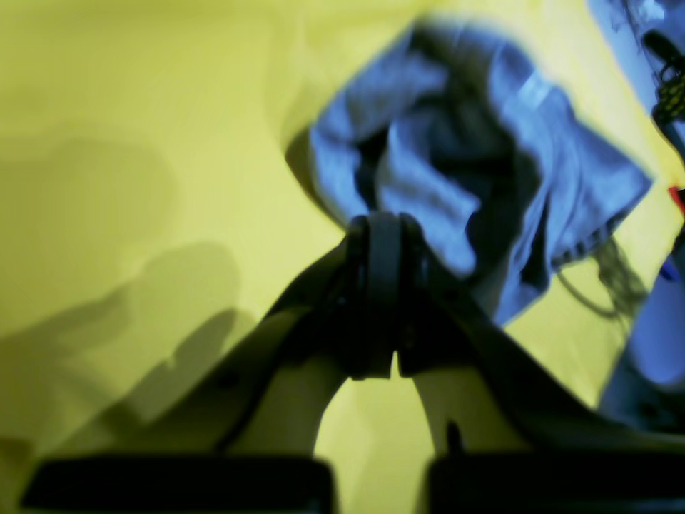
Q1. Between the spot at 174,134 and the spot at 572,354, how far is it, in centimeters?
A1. about 36 cm

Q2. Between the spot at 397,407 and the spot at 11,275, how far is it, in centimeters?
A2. about 19 cm

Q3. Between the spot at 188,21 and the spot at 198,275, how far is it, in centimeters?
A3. about 14 cm

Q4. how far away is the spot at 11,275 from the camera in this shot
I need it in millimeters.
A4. about 152 mm

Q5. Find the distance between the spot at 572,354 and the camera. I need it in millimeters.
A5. about 340 mm

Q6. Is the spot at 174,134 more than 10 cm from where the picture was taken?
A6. yes

